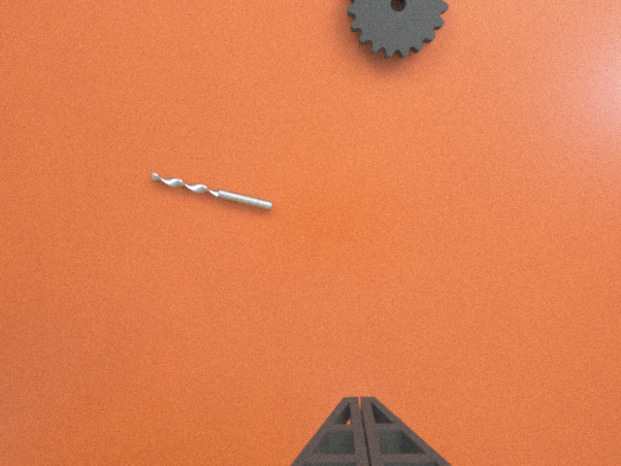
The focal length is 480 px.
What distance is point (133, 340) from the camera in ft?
0.87

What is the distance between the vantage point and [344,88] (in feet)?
0.77

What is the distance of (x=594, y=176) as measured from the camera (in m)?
0.24

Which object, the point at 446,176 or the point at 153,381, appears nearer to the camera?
the point at 446,176

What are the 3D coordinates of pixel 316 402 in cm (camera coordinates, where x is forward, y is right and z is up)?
(27.0, 0.4, -9.5)

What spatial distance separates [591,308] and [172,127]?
0.772 ft

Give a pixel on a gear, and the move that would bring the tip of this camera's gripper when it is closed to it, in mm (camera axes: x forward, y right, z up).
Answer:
(396, 25), offset (65, 23, 148)

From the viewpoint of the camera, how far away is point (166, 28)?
0.23m

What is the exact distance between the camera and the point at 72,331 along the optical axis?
264 millimetres

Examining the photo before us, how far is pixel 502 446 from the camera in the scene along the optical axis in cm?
27.3

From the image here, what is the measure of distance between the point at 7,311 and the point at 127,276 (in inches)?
2.78

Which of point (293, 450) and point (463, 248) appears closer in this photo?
point (463, 248)

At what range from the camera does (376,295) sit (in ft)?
0.84

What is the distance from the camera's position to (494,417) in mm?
269

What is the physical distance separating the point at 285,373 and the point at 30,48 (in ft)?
0.69

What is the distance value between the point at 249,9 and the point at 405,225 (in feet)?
0.42

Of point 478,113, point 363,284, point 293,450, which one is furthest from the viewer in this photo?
point 293,450

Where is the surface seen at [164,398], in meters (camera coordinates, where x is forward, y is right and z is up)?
(0.272, -0.082, -0.093)
